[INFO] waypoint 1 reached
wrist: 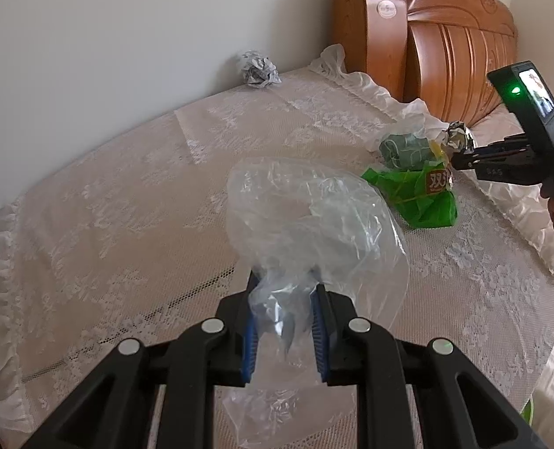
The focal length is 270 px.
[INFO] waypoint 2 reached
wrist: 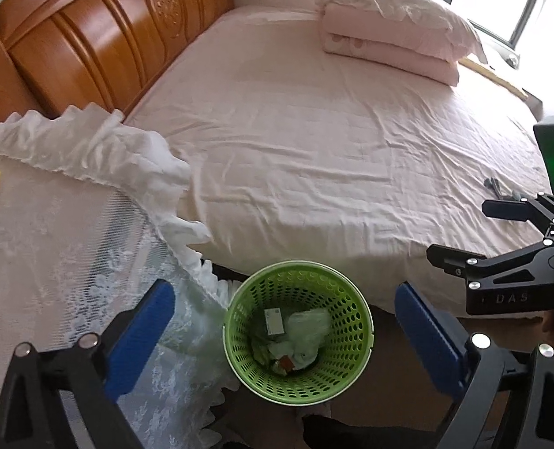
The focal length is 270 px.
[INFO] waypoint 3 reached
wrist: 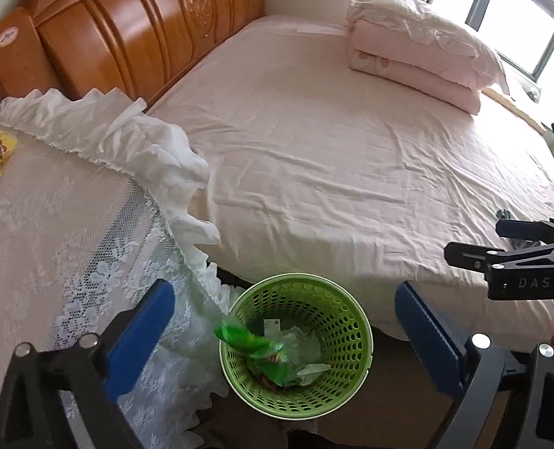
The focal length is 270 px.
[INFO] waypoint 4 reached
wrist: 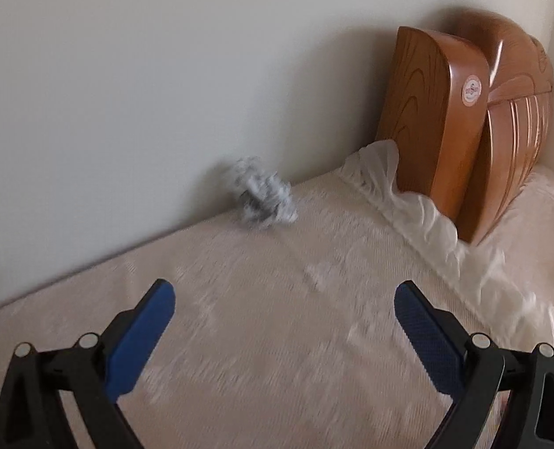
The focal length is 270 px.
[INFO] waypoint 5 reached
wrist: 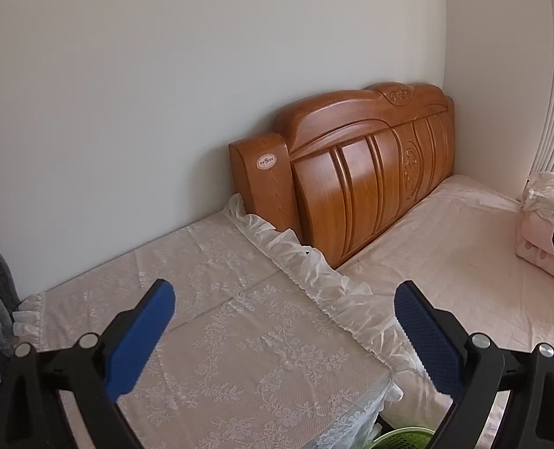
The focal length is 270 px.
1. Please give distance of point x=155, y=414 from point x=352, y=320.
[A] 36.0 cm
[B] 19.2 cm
[A]
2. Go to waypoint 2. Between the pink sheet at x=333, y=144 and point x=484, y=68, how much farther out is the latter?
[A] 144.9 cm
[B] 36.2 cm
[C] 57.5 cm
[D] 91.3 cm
[B]
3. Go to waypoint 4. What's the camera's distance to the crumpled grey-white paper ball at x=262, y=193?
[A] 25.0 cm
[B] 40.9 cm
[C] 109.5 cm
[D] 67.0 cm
[A]
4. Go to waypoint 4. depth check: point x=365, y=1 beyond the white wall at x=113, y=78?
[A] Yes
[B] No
[A]
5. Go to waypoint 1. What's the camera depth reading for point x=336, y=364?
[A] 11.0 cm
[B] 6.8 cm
[B]
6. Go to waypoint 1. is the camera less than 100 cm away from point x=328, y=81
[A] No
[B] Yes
[B]
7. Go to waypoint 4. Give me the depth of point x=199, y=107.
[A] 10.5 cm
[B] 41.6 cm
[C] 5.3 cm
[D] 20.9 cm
[D]
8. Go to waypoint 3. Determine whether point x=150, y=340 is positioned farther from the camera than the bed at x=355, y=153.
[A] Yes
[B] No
[B]
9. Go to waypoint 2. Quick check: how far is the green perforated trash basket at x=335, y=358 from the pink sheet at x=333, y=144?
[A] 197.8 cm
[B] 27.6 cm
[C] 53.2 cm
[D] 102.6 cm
[C]
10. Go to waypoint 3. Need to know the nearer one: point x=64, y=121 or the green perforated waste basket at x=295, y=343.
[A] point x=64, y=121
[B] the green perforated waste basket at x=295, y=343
[A]
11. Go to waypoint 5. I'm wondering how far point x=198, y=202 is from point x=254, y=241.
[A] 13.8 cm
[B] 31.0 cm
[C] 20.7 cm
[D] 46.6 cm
[C]
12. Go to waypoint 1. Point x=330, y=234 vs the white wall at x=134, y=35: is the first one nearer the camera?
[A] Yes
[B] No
[A]
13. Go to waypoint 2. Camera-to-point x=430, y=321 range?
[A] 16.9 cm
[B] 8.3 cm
[B]
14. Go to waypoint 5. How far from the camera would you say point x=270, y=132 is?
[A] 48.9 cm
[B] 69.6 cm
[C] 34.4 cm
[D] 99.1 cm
[B]
